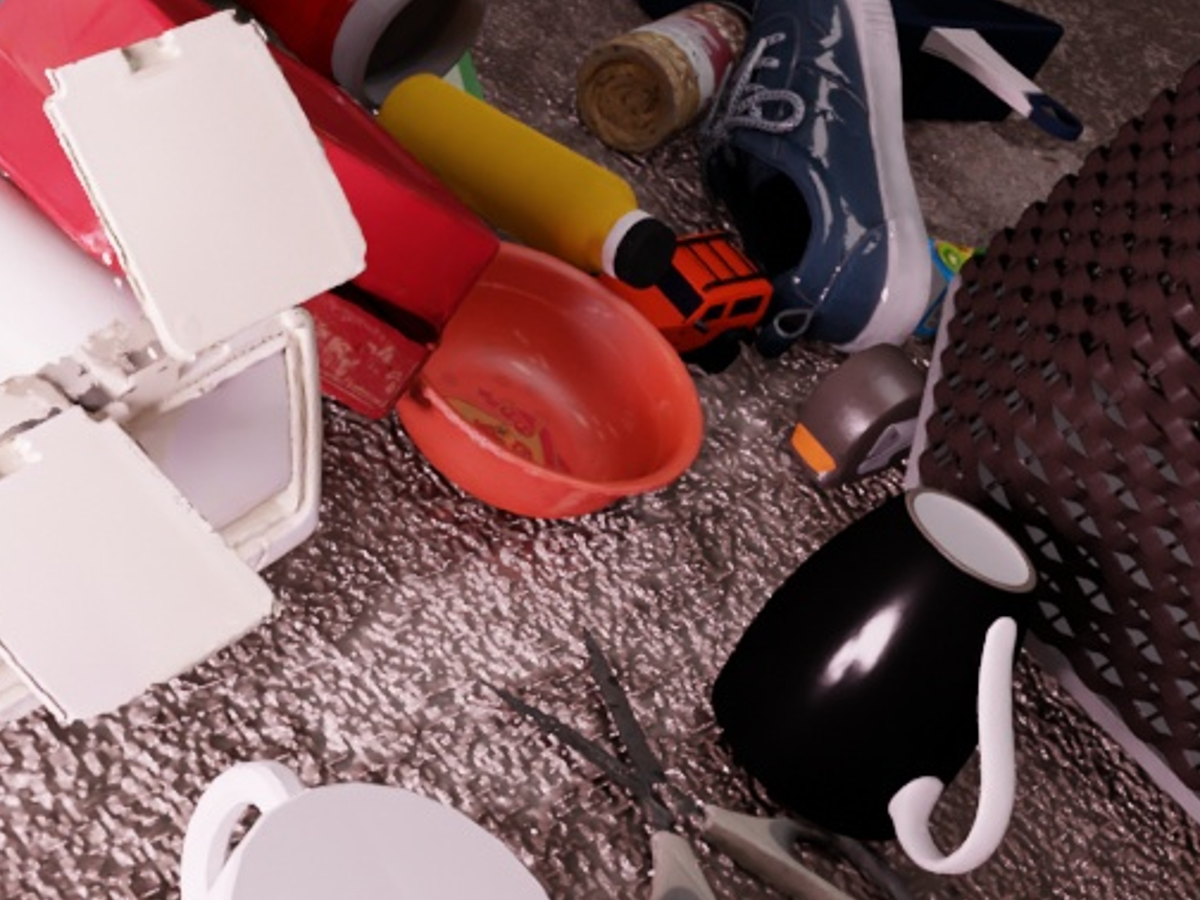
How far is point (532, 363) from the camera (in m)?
0.790
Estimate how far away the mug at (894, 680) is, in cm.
72.7
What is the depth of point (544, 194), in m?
0.875
